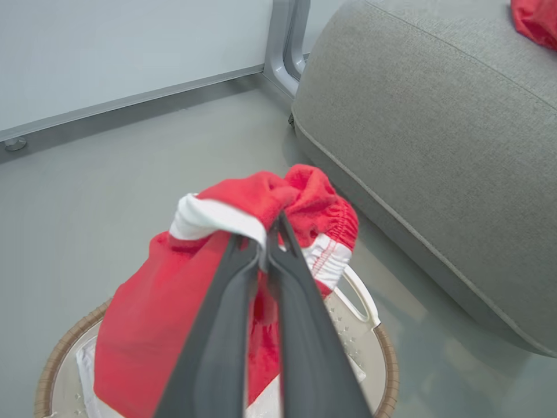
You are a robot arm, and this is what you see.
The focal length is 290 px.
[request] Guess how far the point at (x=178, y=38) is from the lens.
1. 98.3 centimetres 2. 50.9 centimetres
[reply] 2.
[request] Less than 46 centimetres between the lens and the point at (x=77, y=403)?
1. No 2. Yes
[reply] 2.
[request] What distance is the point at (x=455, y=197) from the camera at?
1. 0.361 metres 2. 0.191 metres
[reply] 1.
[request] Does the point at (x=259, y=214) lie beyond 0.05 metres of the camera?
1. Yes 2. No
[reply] 1.
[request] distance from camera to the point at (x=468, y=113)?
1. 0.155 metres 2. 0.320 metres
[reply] 2.
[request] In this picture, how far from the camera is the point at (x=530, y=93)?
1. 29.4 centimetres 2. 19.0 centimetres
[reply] 1.
